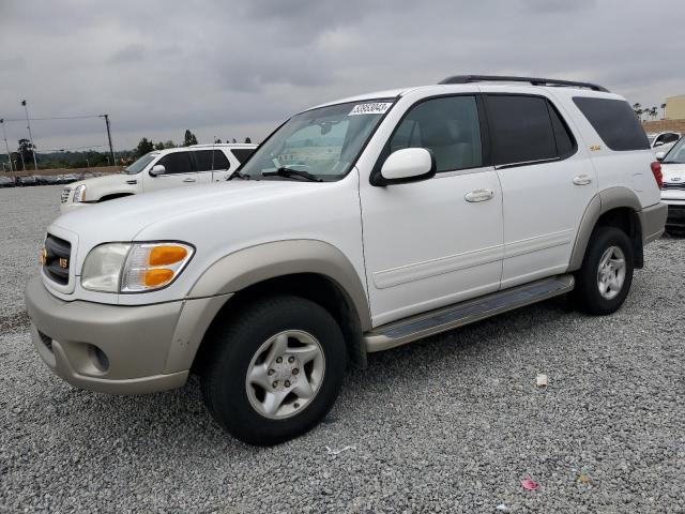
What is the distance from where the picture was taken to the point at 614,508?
7.35ft

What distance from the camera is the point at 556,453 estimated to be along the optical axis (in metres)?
2.63

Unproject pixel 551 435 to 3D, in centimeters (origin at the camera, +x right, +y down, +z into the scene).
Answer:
(107, 91, 279)

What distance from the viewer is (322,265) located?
2.77 m

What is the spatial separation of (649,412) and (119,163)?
6675 centimetres

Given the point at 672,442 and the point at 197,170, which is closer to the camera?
the point at 672,442

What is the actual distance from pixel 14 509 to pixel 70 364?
2.20ft

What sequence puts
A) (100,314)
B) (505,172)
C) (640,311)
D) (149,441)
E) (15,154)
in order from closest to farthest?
(100,314), (149,441), (505,172), (640,311), (15,154)

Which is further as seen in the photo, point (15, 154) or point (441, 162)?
point (15, 154)

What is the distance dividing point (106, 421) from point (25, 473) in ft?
1.75

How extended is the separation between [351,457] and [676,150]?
28.2ft

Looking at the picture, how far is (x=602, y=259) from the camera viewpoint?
172 inches

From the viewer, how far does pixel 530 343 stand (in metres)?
4.07

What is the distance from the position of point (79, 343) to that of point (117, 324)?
0.91 feet

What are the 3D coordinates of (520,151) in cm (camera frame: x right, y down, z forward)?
(124, -73, 379)

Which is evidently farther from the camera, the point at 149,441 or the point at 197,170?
the point at 197,170

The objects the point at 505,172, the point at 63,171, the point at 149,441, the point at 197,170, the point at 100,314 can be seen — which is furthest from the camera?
the point at 63,171

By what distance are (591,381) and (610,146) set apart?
6.75 feet

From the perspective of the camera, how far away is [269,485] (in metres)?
2.51

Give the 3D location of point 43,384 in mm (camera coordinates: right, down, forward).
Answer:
(-2023, 865, 3682)

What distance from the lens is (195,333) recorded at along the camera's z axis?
244cm

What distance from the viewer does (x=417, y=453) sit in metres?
2.69

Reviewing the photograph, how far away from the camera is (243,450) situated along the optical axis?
9.21ft
